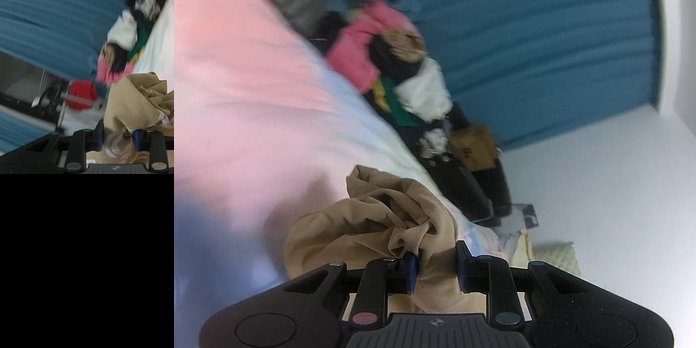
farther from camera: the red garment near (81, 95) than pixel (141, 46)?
Yes.
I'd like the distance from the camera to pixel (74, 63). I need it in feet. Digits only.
5.0
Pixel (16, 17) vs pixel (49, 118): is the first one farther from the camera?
No.
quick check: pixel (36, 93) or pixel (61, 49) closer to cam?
pixel (61, 49)
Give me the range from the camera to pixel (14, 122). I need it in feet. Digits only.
5.6
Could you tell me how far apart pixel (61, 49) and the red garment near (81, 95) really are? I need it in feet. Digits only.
1.8
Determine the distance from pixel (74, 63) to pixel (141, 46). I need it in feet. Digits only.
2.5
